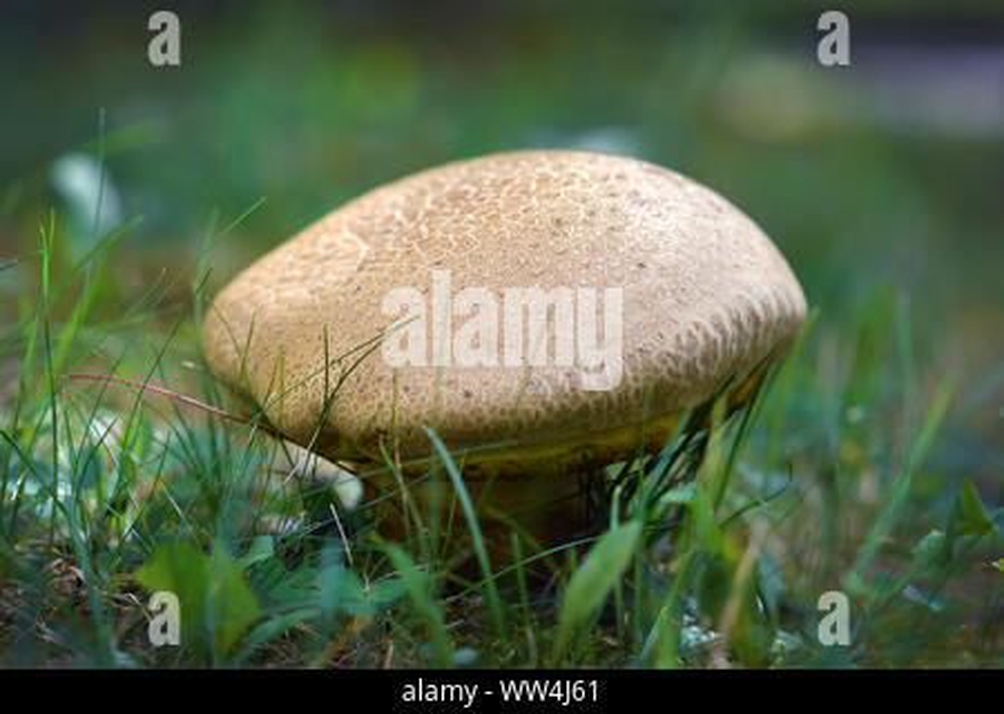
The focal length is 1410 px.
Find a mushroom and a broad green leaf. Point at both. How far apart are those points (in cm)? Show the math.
Mushroom: at (507, 324), depth ≈ 24.8 cm
Broad green leaf: at (201, 592), depth ≈ 23.1 cm
Offset in the image plane ≈ 6.7 cm
Depth offset = 24.8 − 23.1 = 1.7 cm
Straight-line distance = √(offset in the image plane² + depth offset²) = √(6.7² + 1.7²) = 6.9 cm
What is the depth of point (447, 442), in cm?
24.8
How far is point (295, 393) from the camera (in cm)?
25.9
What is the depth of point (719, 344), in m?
0.253
